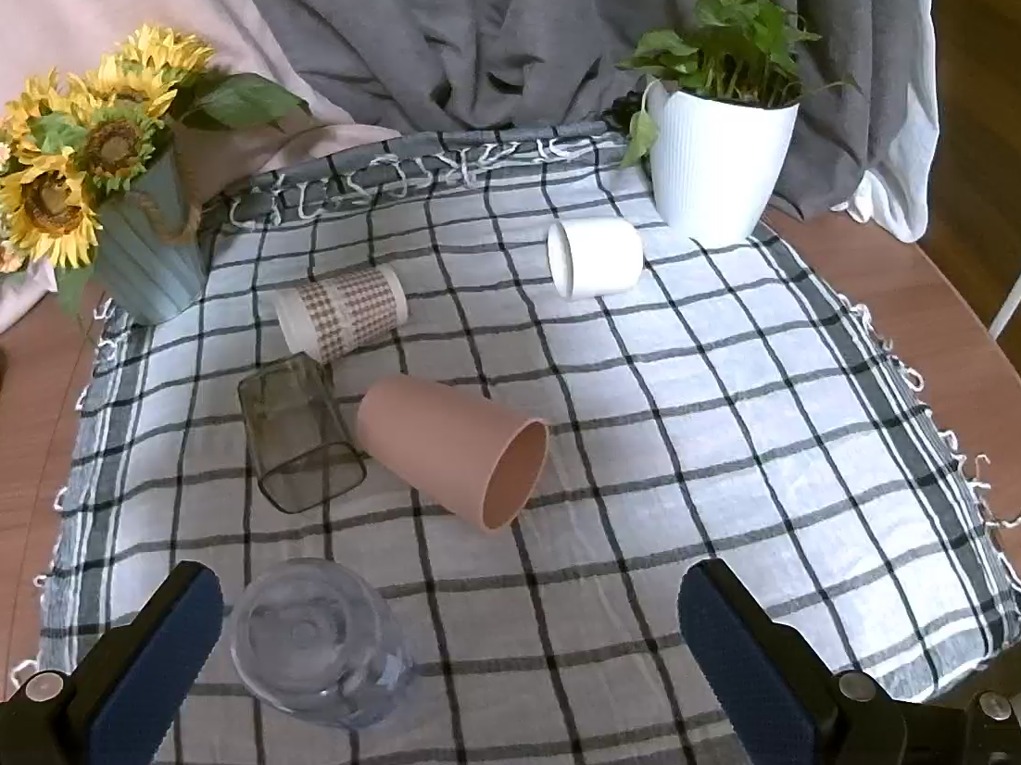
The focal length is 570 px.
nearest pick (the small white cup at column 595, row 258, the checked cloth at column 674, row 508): the checked cloth
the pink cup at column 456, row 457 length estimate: 12 centimetres
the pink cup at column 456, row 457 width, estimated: 7 centimetres
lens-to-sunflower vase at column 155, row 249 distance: 45 centimetres
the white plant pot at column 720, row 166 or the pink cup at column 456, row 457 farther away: the white plant pot
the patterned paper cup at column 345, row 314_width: 6 centimetres
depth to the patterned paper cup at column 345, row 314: 41 centimetres
